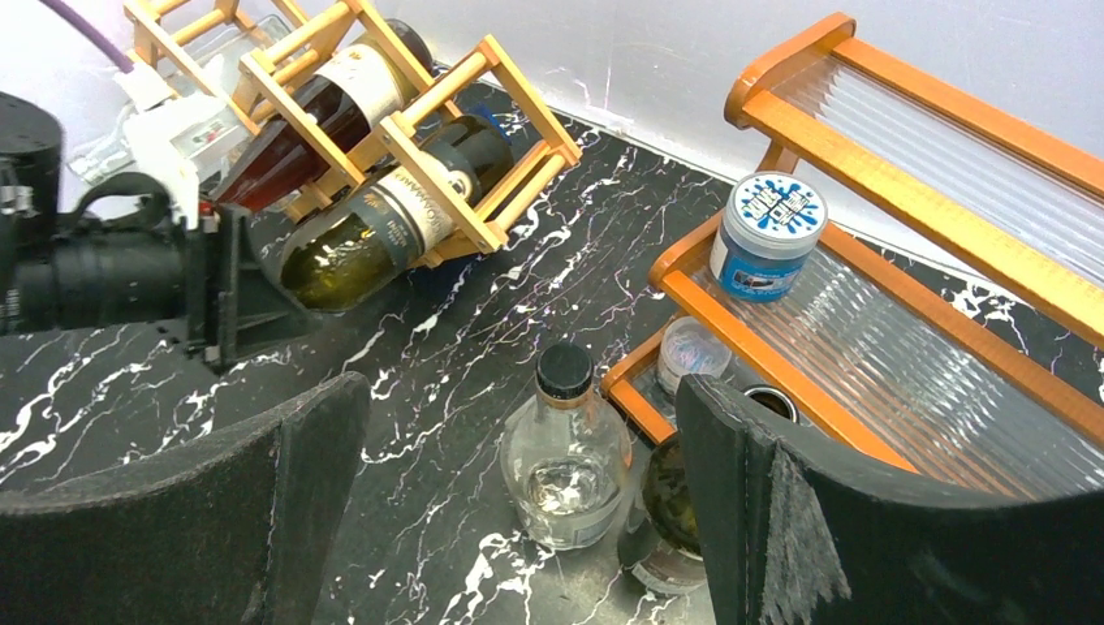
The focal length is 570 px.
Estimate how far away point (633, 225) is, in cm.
65.8
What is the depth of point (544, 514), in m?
0.38
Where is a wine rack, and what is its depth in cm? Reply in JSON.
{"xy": [274, 72], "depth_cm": 46.1}
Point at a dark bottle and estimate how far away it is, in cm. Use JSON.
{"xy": [358, 87], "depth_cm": 52.5}
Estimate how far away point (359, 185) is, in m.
0.44
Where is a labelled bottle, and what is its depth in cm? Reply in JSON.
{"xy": [565, 452], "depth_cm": 33.0}
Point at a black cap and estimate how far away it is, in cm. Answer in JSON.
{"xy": [565, 365], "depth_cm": 27.7}
